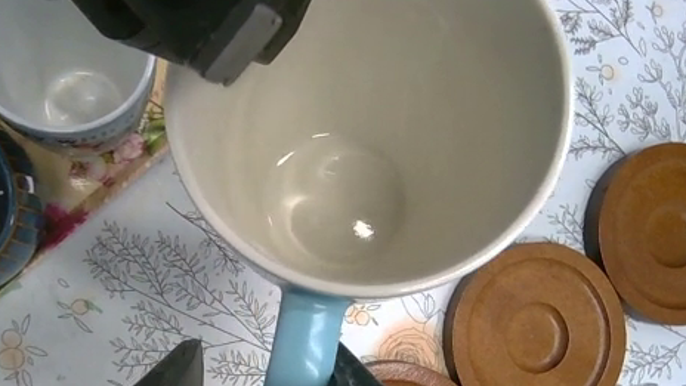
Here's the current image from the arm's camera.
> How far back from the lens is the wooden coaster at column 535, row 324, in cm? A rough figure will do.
33
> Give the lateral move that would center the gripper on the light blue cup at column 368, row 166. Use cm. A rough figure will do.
right: 3
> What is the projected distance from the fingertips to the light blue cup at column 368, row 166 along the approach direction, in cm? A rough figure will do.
6
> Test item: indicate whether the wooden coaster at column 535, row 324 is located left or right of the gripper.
right
